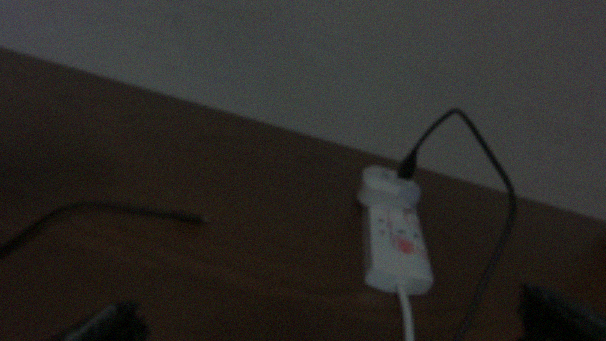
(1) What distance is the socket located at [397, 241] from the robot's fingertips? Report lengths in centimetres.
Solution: Approx. 29.6 centimetres.
